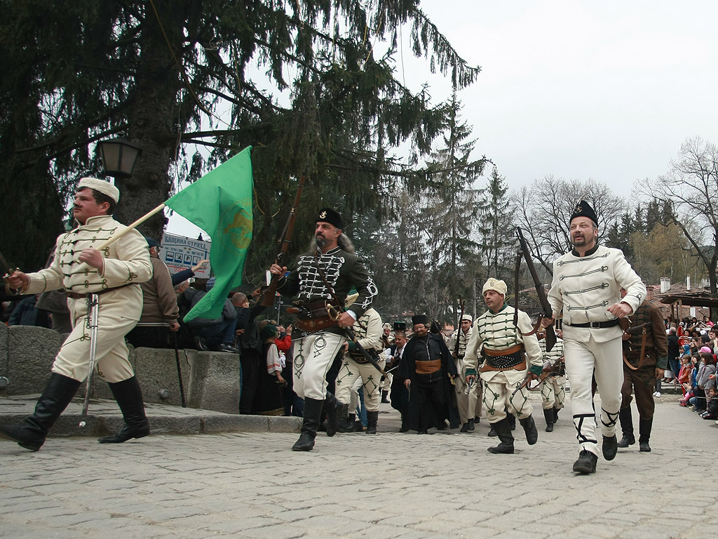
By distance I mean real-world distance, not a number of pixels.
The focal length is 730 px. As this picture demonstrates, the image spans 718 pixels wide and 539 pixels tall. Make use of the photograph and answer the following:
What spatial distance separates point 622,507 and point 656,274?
70952mm

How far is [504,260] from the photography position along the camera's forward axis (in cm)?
5231

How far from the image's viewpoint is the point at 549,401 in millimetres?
12117

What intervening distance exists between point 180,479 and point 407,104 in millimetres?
10220

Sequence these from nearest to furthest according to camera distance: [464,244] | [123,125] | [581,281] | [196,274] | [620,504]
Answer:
[620,504] → [581,281] → [196,274] → [123,125] → [464,244]

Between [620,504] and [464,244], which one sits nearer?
[620,504]

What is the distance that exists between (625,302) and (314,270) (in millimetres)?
2693

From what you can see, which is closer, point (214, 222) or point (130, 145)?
point (214, 222)

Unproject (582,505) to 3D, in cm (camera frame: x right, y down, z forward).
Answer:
(126, 133, 412)

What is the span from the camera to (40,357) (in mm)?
7211

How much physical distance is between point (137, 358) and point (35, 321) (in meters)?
1.67

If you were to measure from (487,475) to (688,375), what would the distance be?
15.3 m

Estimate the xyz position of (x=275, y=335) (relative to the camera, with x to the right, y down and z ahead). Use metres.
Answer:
(-1.13, 0.88, 9.84)

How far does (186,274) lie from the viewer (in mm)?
8766

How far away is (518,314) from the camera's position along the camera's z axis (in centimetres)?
810

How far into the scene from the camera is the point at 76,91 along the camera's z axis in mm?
10883

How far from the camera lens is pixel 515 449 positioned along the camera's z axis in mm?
7758

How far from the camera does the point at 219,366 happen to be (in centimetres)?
866

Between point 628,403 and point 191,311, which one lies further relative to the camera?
point 628,403

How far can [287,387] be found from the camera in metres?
11.3

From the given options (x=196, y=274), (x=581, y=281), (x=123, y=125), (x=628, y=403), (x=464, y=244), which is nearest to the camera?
(x=581, y=281)

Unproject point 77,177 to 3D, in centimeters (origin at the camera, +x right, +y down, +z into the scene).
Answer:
(-505, -164, 1309)

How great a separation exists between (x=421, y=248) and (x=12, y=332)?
3919 cm
